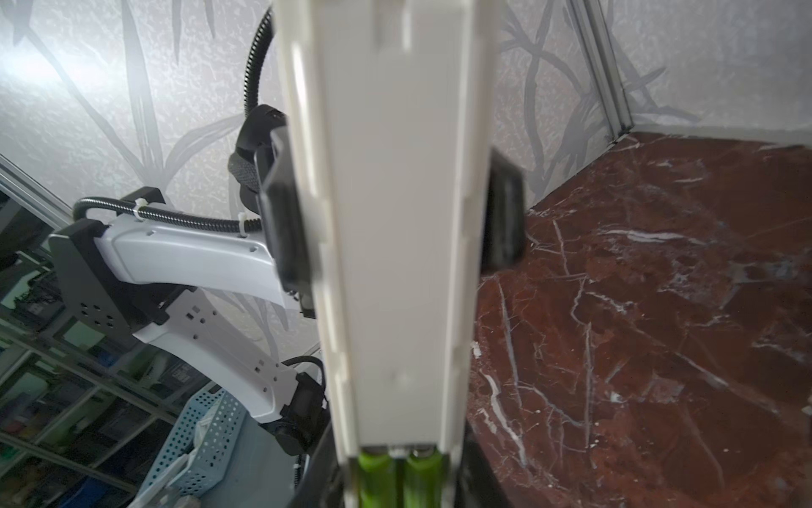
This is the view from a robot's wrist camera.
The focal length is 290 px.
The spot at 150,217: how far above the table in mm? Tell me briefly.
It's 404 millimeters up.
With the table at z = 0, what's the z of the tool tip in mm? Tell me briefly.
I'd estimate 282 millimeters.
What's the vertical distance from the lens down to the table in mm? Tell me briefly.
It's 355 millimeters up.
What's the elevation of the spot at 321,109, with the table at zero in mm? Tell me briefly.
It's 358 millimeters up.
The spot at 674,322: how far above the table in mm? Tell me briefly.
It's 0 millimeters up.
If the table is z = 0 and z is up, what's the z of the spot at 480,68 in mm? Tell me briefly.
Its height is 348 millimeters.
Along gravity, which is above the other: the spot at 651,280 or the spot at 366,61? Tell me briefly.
The spot at 366,61 is higher.
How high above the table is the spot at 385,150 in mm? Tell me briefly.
It's 348 millimeters up.
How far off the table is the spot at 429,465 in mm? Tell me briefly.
It's 293 millimeters up.
